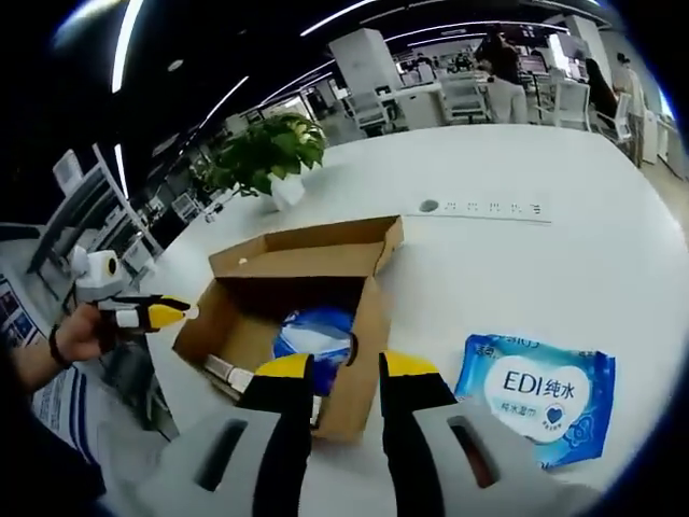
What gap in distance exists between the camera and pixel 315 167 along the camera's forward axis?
2.933 feet

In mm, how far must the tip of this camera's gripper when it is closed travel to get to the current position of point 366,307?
70

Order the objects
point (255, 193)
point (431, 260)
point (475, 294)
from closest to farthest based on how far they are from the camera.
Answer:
point (475, 294) → point (431, 260) → point (255, 193)

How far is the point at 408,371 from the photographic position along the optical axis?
8.6 centimetres

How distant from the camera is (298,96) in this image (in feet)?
15.751

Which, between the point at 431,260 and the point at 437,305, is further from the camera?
the point at 431,260

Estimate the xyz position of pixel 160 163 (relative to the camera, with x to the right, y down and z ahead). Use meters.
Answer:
(-4.834, -2.394, 4.127)

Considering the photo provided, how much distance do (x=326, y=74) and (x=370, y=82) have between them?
127.0cm

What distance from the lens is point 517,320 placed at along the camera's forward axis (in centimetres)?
19.3

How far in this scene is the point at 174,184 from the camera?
4.547 meters

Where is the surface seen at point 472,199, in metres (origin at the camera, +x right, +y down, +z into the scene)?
(0.235, -0.101, 0.366)

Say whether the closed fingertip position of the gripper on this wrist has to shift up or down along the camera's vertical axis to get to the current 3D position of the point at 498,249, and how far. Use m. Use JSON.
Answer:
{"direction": "up", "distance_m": 0.063}

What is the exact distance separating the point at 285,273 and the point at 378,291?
125mm

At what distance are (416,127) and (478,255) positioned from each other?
2.928 m

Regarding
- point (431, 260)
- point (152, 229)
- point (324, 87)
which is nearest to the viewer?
point (431, 260)

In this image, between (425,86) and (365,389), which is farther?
(425,86)

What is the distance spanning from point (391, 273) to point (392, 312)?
0.068 m

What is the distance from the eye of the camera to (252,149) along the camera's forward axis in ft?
1.673

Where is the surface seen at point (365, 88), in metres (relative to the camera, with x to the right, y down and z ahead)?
(0.446, -3.679, 4.064)

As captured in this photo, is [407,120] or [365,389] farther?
[407,120]

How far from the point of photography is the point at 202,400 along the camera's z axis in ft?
0.871

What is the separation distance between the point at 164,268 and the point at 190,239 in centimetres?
21.9

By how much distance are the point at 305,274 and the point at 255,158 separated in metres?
0.430

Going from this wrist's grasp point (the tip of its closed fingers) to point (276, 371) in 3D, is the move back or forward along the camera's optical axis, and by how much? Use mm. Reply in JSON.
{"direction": "back", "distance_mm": 42}

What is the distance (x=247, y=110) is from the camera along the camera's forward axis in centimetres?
479.3

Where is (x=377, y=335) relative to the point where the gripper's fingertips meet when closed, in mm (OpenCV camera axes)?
(21, 26, 88)

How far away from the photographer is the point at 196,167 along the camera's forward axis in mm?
4744
